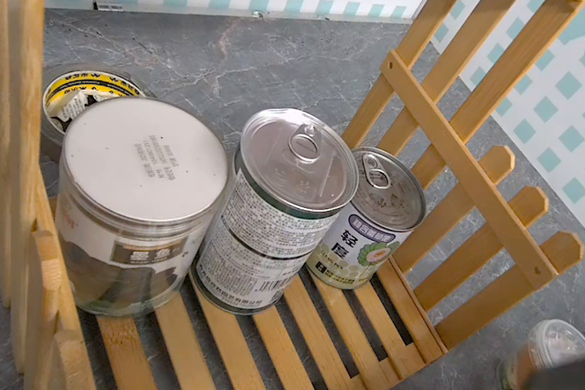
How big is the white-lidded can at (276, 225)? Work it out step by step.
True size ~ 13.4 cm
Opposite edges: (246, 313), (314, 117)
Apparent size = sqrt((314 - 246)**2 + (313 - 117)**2) = 207 px
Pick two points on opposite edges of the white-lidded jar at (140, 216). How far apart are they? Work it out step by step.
True size ~ 12.2 cm
Opposite edges: (132, 314), (150, 98)
Apparent size = sqrt((150 - 132)**2 + (314 - 98)**2) = 217 px
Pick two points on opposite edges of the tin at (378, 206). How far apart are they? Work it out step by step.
True size ~ 10.6 cm
Opposite edges: (345, 288), (398, 160)
Apparent size = sqrt((398 - 345)**2 + (288 - 160)**2) = 139 px
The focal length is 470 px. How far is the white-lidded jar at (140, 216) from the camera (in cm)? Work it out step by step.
Depth = focal length * true size / apparent size = 470 * 12.2 / 217 = 26.4 cm
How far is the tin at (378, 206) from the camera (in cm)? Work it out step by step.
Depth = focal length * true size / apparent size = 470 * 10.6 / 139 = 35.8 cm
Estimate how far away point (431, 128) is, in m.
0.378
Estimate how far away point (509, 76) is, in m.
0.327
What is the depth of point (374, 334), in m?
0.387
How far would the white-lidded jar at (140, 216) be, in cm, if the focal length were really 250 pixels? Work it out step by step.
Depth = focal length * true size / apparent size = 250 * 12.2 / 217 = 14.1 cm
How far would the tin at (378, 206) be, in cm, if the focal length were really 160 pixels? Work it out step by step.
Depth = focal length * true size / apparent size = 160 * 10.6 / 139 = 12.2 cm
